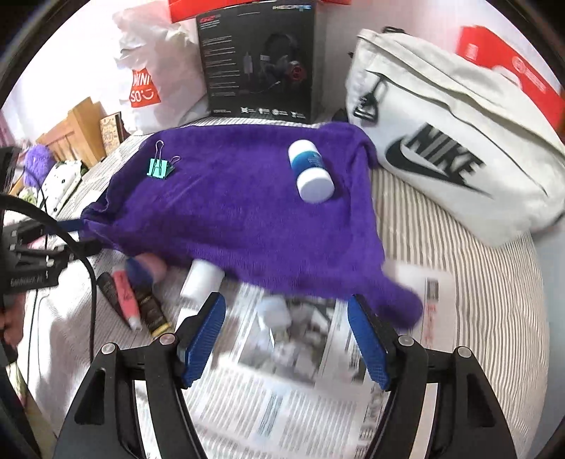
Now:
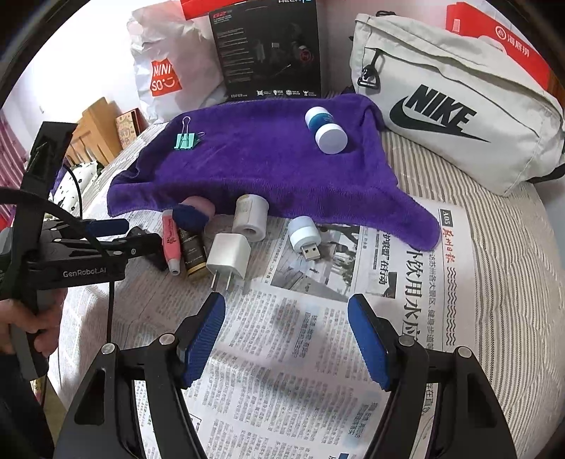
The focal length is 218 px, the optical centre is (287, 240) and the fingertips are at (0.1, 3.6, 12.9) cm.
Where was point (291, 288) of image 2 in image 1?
[258, 367]
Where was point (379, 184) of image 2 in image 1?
[362, 263]
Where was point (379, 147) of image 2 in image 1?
[369, 201]
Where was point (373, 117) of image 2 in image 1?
[366, 156]
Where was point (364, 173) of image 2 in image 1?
[348, 235]
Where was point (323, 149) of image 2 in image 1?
[305, 198]
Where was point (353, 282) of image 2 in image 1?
[322, 366]
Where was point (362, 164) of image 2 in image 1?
[348, 221]
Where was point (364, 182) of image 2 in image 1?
[346, 248]
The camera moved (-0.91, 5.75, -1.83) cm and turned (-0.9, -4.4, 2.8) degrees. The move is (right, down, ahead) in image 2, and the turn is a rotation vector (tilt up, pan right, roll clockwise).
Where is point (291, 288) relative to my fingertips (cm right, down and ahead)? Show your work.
In image 1: (258, 367)
Lens distortion: too large to triangulate
Estimated depth ≈ 16.1 cm
Right of the camera = (x − centre x) × depth ÷ focal length = (291 − 287) × 16.1 ÷ 218 = 0.3 cm
Down from the camera = (y − centre y) × depth ÷ focal length = (288 − 240) × 16.1 ÷ 218 = 3.5 cm
From the fingertips = (right, down, depth) − fingertips = (0.3, 3.5, 16.1) − (0.1, 3.6, 12.9) = (0.2, -0.1, 3.2) cm
Would closing now pinch that exact spot? no
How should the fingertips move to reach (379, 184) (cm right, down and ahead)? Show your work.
In image 1: (362, 263)
Lens distortion: too large to triangulate
Estimated depth ≈ 15.9 cm
Right of the camera ≈ 7.4 cm
Down from the camera ≈ -4.5 cm
From the fingertips = (right, down, depth) − fingertips = (7.4, -4.5, 15.9) − (0.1, 3.6, 12.9) = (7.3, -8.1, 3.0) cm
Would closing now pinch that exact spot? no
